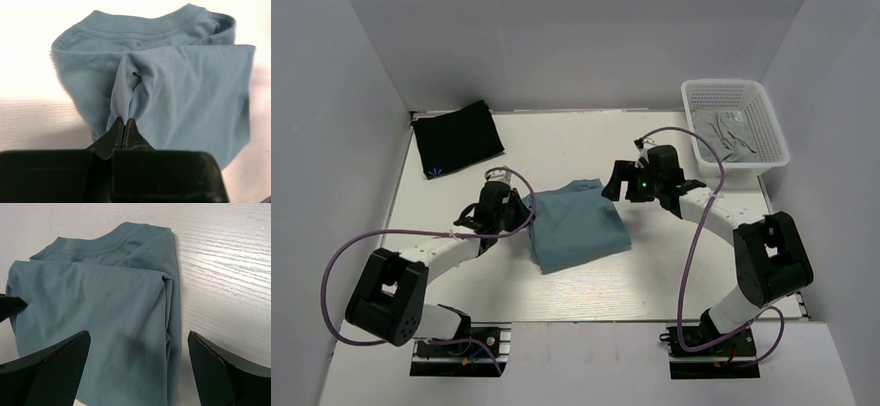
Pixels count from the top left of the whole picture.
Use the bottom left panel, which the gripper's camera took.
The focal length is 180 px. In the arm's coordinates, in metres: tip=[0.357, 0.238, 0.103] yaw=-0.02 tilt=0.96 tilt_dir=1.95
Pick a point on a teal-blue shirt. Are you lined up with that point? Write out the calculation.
Teal-blue shirt: at (99, 312)
Going straight down, the gripper lands at: (164, 329)
Error right in the picture: about -0.085 m
Error up in the picture: about 0.016 m
Picture right, in the arm's axes = (cos(yaw), sin(yaw)) = (cos(-0.02), sin(-0.02)) = (1.000, -0.020)
Picture up, in the arm's axes = (-sin(yaw), cos(yaw)) = (0.020, 1.000)
Move = error right * picture right + error up * picture up = -0.085 * (1.000, -0.020) + 0.016 * (0.020, 1.000) = (-0.085, 0.018) m
Target = tip + move = (0.357, 0.238) + (-0.085, 0.018) = (0.272, 0.256) m
Length of the move = sqrt((-0.085)^2 + 0.018^2) = 0.087 m
Lined up (within 0.02 m)? 0.087 >= 0.02, so no
